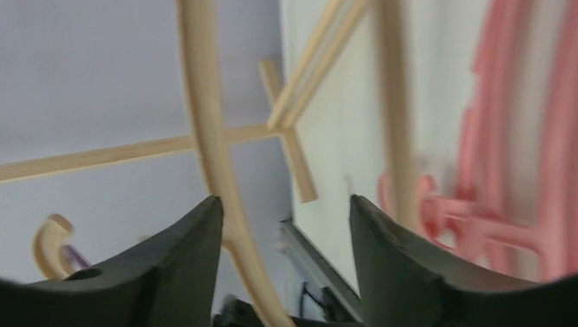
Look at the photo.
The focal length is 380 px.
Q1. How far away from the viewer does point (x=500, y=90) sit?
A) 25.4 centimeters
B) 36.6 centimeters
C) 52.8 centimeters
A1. A

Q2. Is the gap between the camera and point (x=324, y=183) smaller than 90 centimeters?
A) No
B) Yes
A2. B

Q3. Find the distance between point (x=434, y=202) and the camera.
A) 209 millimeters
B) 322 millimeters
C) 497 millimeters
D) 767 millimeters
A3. B

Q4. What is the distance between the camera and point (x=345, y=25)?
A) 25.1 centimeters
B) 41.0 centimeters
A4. B

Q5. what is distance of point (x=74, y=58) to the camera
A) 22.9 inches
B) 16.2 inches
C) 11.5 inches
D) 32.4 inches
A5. A

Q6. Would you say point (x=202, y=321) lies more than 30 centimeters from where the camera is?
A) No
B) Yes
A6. A

